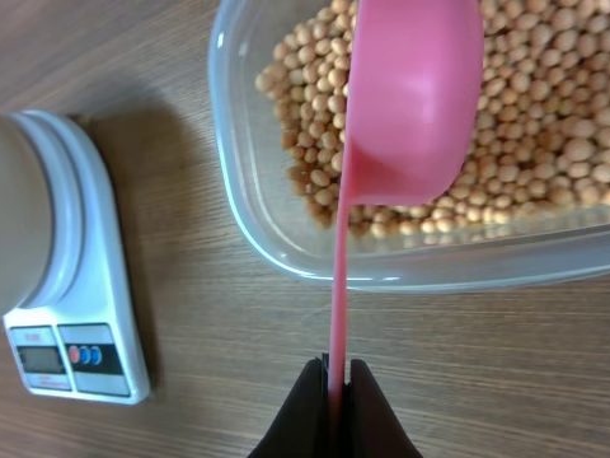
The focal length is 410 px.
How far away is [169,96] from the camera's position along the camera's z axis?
0.888ft

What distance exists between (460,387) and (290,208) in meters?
0.116

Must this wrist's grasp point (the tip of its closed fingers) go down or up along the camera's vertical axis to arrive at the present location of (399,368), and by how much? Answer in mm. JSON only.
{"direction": "down", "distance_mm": 34}

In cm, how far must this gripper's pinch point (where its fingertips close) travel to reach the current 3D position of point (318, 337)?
13.3

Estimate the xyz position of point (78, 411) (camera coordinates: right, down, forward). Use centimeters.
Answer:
(-18.9, 15.3, 36.0)

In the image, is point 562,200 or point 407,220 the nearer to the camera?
point 562,200

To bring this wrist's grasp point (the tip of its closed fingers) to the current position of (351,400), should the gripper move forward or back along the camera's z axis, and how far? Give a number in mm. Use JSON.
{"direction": "back", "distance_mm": 22}

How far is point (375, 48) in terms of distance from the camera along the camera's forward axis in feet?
0.364

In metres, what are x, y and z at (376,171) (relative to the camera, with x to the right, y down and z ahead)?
(0.021, -0.016, 0.116)

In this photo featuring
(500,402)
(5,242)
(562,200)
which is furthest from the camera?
(5,242)

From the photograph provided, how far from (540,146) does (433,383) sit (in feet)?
0.389

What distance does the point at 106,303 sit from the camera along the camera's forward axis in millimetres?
288

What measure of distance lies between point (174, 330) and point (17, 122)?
6.79 inches

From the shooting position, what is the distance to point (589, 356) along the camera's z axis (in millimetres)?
156

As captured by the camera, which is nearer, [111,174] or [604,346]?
[604,346]

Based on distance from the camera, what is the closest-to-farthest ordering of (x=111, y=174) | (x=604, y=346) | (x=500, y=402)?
(x=604, y=346) → (x=500, y=402) → (x=111, y=174)

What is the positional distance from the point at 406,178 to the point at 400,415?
0.139 m

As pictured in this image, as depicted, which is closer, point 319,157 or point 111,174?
point 319,157

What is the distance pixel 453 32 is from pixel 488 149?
5.1 centimetres

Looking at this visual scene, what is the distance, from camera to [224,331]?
262mm

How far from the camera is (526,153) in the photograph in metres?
0.135

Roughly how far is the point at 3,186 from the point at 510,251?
0.263 m

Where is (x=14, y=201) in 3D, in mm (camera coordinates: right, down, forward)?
(-166, -16, 248)

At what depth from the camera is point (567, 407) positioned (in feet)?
0.531

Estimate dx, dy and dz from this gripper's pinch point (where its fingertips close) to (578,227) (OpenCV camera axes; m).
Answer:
(0.068, -0.035, 0.012)

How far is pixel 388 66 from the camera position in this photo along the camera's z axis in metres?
0.109

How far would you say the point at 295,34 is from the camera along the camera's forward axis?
0.159m
